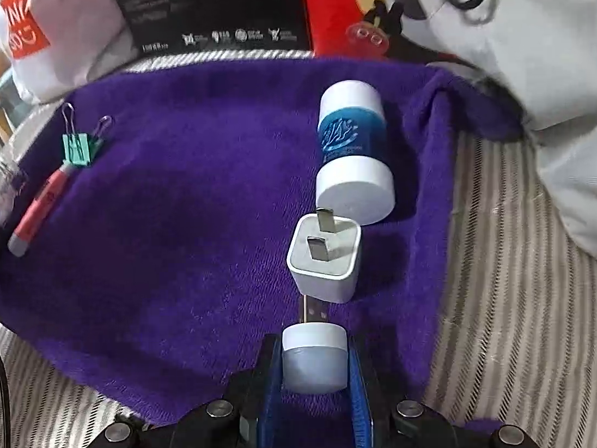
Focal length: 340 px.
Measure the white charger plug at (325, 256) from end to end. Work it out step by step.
Physical size ≈ 3.6 cm
Opposite edges: (314, 297), (336, 216)
Apparent size = √((336 - 314)² + (297 - 216)²) = 84 px
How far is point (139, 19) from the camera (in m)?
0.252
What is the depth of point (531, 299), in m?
0.142
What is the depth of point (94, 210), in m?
0.198
